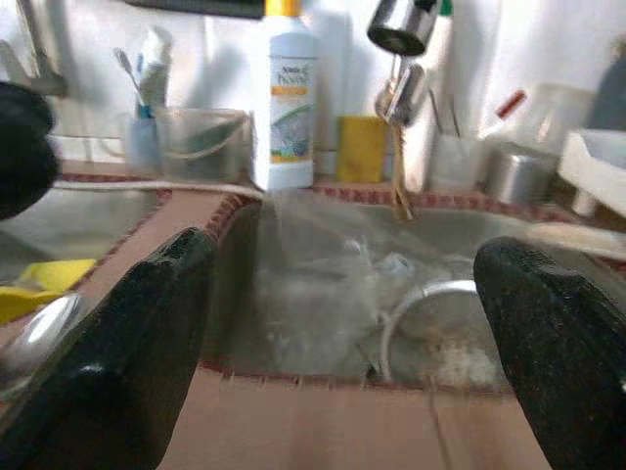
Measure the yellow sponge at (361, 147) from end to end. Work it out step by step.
Physical span: about 9.0 cm
Opposite edges: (360, 182), (363, 116)
Apparent span = sqrt((363 - 360)^2 + (182 - 116)^2) = 66 px
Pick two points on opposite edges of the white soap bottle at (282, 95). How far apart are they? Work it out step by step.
Physical span: about 7.2 cm
Opposite edges: (255, 95), (315, 95)
Apparent span = 315 - 255 = 60 px
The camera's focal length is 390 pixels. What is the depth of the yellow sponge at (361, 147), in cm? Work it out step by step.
Depth = focal length * physical span / apparent span = 390 * 9.0 / 66 = 53.2 cm
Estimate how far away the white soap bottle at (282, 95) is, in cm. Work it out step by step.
Depth = focal length * physical span / apparent span = 390 * 7.2 / 60 = 46.8 cm
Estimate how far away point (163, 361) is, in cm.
6.7
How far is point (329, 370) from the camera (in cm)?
43.2
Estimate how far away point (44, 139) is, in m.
0.07
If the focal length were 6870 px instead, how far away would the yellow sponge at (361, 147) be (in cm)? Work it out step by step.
Depth = focal length * physical span / apparent span = 6870 * 9.0 / 66 = 936.8 cm
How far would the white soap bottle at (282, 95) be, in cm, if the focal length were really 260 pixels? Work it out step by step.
Depth = focal length * physical span / apparent span = 260 * 7.2 / 60 = 31.2 cm
